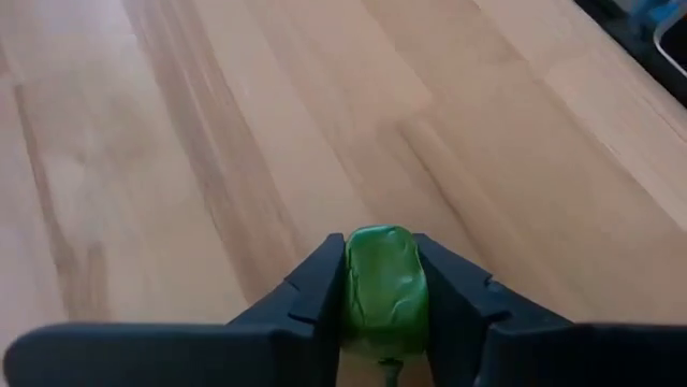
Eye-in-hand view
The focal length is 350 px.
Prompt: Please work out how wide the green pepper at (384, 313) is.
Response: 2.0 centimetres

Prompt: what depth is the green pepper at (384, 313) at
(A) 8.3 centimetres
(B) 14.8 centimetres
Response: A

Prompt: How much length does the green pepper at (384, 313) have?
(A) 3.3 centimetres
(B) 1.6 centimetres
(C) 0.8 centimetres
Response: A

